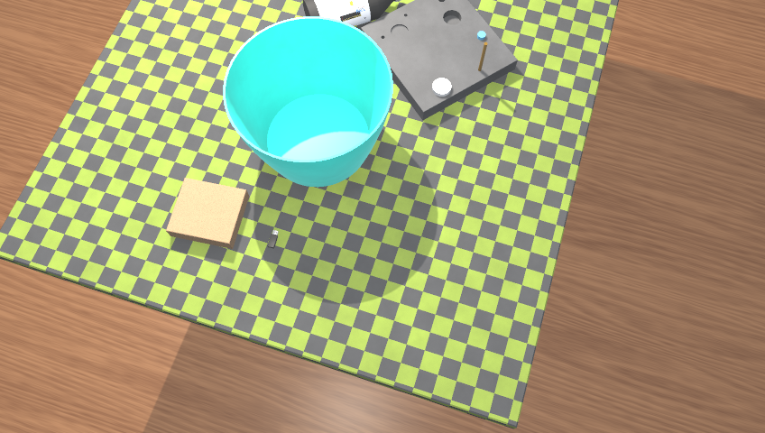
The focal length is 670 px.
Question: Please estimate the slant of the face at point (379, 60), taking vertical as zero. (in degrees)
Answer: Around 9°.

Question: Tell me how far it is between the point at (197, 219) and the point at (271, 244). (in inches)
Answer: Around 5 in.

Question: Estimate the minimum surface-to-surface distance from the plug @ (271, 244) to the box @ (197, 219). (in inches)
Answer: Around 2 in.

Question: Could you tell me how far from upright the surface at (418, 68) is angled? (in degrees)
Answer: Around 90°.

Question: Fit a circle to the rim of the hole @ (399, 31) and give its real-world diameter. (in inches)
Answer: Around 1 in.

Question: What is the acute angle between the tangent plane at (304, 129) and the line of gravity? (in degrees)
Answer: Around 90°.

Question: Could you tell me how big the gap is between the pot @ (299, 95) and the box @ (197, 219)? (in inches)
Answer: Around 2 in.

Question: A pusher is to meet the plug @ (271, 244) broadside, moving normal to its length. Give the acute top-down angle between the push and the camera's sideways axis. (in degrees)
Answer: Around 13°.

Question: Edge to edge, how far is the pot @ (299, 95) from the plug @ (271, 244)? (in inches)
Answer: Around 3 in.

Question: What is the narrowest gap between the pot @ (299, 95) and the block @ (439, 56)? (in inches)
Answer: Around 3 in.

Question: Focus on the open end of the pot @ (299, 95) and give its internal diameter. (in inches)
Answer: Around 9 in.

